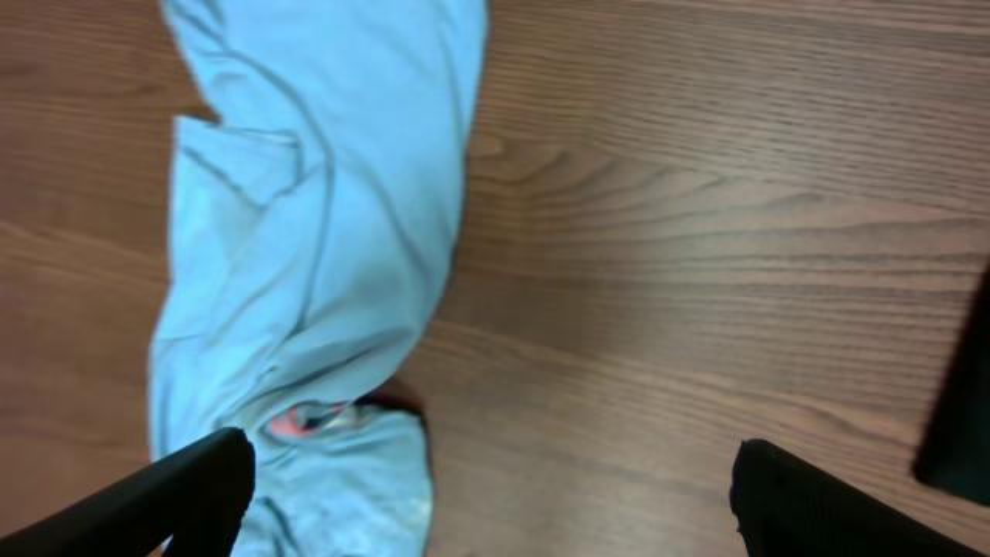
Is the black fabric near (953, 457) higher or lower than the gripper's aim point in the wrist camera, and by what distance? Answer in mm. down 140
Please report the distance between the fingertips and the garment near (314, 214). Answer in mm. 271
left shift needed to align gripper with the black fabric near (953, 457)? no
How far is the black fabric near (953, 457) in front of your fingers, counting only the gripper's forward direction? Answer in mm. 137
